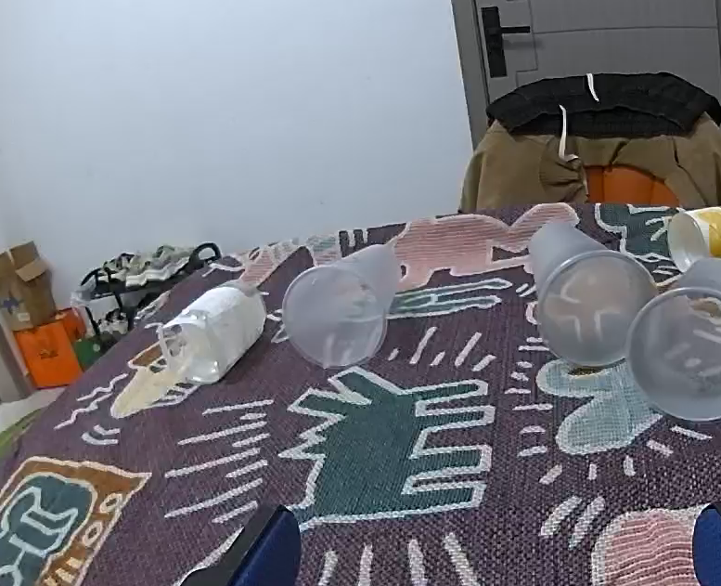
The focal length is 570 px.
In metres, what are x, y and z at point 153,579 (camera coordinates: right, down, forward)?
(-0.131, 0.160, 0.294)

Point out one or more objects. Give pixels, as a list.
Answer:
- clear glass jar (213, 332)

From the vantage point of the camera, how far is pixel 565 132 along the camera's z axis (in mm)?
1116

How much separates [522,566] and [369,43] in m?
1.83

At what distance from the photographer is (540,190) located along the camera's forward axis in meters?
1.16

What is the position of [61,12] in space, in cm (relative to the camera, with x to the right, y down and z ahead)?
(-134.6, -120.1, 200.7)

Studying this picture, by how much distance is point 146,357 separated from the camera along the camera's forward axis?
0.61 m

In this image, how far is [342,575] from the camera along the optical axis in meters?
0.27

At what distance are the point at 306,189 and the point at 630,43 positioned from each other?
47.83 inches

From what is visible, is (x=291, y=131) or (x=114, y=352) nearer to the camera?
(x=114, y=352)

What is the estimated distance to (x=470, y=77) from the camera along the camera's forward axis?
1.75 meters

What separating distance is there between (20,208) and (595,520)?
2.90 metres

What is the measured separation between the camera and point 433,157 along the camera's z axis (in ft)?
6.23

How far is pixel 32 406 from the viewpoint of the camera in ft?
8.32

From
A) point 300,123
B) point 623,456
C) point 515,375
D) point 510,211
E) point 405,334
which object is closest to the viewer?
point 623,456

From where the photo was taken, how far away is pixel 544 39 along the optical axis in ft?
5.37

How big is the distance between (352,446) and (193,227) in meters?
2.02

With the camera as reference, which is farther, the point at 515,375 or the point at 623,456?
the point at 515,375
